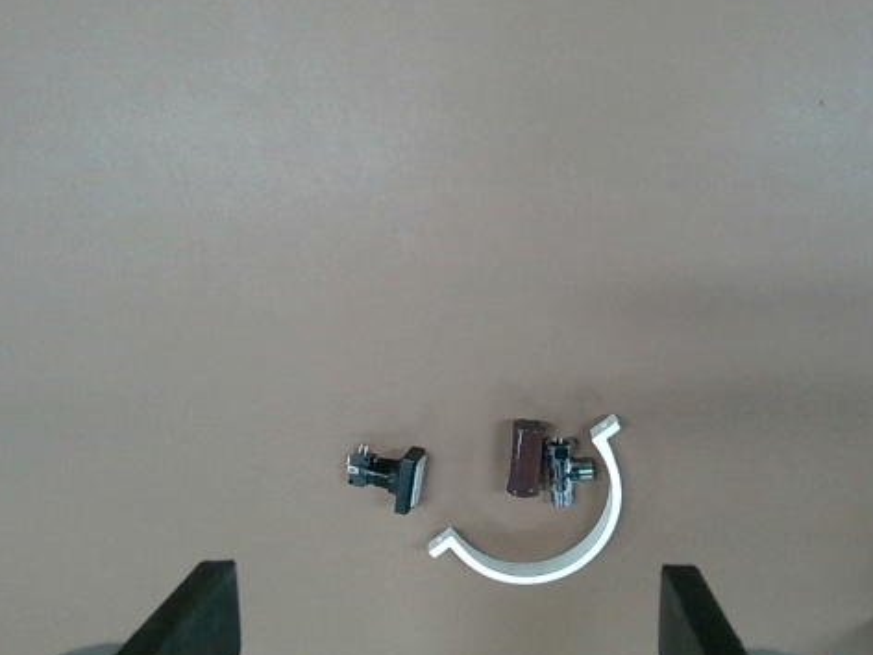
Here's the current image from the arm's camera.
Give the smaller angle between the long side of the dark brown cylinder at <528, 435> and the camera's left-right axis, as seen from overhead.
about 87 degrees

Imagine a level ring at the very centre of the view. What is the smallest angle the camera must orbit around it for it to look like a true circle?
about 11 degrees

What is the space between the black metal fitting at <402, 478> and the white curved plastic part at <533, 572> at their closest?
about 3.7 centimeters

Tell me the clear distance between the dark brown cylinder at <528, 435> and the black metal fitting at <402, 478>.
about 7.1 centimeters

